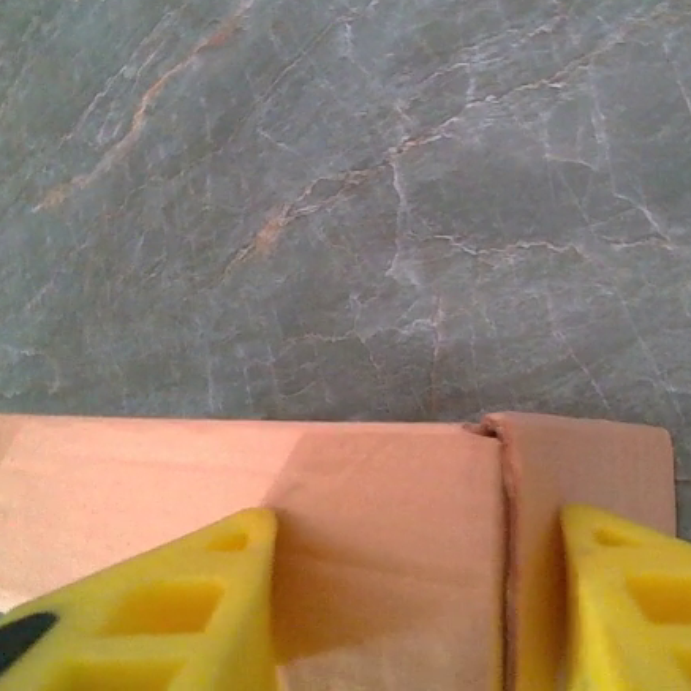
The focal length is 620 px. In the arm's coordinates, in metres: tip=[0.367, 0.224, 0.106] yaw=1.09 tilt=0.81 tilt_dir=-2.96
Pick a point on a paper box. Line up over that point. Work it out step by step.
Paper box: pixel (369, 503)
Going straight down, the gripper lands at: (423, 538)
Gap right in the picture ≈ 0.001 m
Gap up in the picture ≈ 0.007 m
Picture right, in the arm's axes = (cos(yaw), sin(yaw)) = (cos(1.09), sin(1.09)) = (0.462, 0.887)
Picture up, in the arm's axes = (-sin(yaw), cos(yaw)) = (-0.887, 0.462)
Move = gap right × picture right + gap up × picture up = 0.001 × (0.462, 0.887) + 0.007 × (-0.887, 0.462) = (-0.006, 0.004) m
Goal = tip + move = (0.367, 0.224) + (-0.006, 0.004) = (0.361, 0.228) m
Distance to move = √((-0.006)² + 0.004²) = 0.007 m
Lined up before the move (within 0.02 m)? 0.007 < 0.02, so yes
